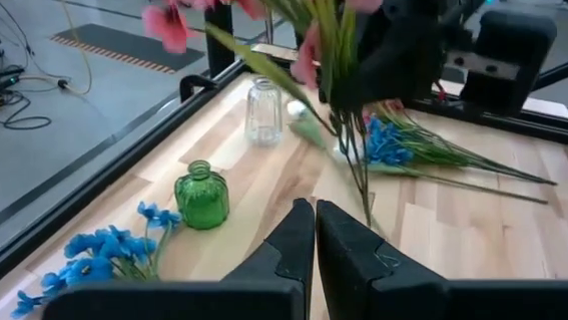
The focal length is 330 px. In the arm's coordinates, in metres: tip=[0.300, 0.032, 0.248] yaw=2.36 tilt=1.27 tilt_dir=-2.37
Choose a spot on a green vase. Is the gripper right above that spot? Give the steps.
Green vase: at (200, 192)
Where the gripper would land: below the image
Gap right in the image ≈ -0.100 m
Gap up in the image ≈ 0.211 m
Image right, in the arm's axes = (cos(yaw), sin(yaw)) = (cos(2.36), sin(2.36)) = (-0.710, 0.704)
Image up, in the arm's axes = (-sin(yaw), cos(yaw)) = (-0.704, -0.710)
Move = gap right × image right + gap up × image up = -0.100 × (-0.710, 0.704) + 0.211 × (-0.704, -0.710) = (-0.078, -0.220) m
New position = tip + move = (0.300, 0.032) + (-0.078, -0.220) = (0.222, -0.188) m
Distance to move = √((-0.078)² + (-0.220)²) = 0.233 m
Lined up (within 0.02 m)? 0.233 ≥ 0.02, so no
